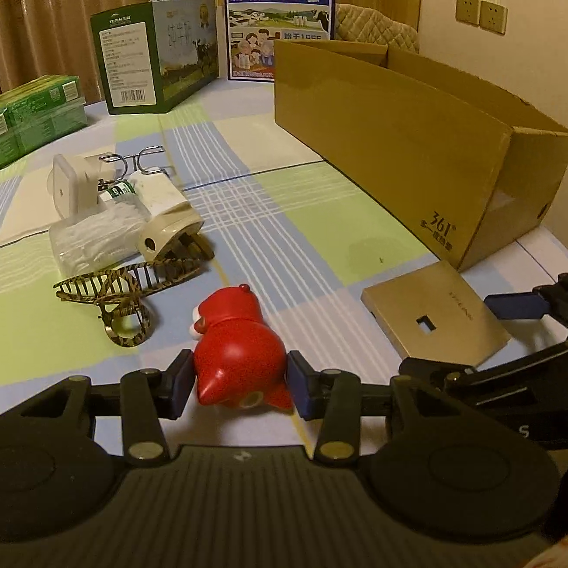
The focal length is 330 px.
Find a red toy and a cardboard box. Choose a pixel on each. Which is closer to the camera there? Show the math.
Red toy: pixel (239, 355), depth ≈ 13.3 cm
Cardboard box: pixel (467, 164), depth ≈ 17.6 cm
Depths: 13.3 < 17.6
Closer to the camera: red toy
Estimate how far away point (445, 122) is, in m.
0.178
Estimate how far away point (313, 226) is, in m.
0.271
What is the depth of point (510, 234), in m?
0.230
